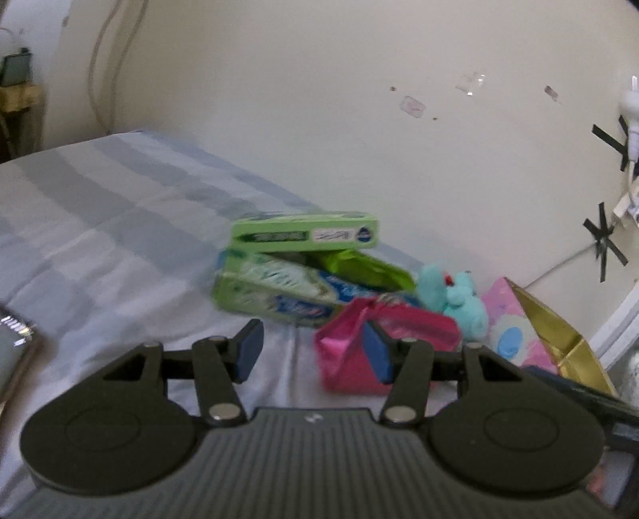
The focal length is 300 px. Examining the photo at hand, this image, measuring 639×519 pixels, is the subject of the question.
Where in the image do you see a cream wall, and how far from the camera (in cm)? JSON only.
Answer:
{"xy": [320, 100], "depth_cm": 39.2}

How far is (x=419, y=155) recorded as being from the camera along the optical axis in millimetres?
412

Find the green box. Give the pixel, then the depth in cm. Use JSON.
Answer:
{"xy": [304, 234], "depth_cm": 23.8}

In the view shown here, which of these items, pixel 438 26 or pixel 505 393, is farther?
pixel 438 26

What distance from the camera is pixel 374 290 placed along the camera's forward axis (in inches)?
10.06

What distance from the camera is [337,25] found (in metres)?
0.327

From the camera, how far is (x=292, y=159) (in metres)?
0.444

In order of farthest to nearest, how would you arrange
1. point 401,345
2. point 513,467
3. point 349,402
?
1. point 349,402
2. point 401,345
3. point 513,467

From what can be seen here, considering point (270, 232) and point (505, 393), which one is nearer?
point (505, 393)

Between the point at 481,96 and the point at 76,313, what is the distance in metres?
0.543

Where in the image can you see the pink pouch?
(352, 359)

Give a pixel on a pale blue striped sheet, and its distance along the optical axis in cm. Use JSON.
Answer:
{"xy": [100, 224], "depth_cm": 23.3}

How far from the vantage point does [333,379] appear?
19.7 cm

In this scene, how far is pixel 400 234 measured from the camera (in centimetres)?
47.9

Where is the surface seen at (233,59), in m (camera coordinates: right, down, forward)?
(-0.129, -0.314, 0.367)

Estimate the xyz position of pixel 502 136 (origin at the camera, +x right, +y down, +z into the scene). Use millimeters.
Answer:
(291, -199, 370)

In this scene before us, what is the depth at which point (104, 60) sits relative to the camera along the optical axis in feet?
1.166

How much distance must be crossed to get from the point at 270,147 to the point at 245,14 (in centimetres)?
23.1

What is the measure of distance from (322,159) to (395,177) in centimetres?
11.7

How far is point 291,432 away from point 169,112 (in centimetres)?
53.1

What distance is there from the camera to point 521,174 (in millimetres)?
392
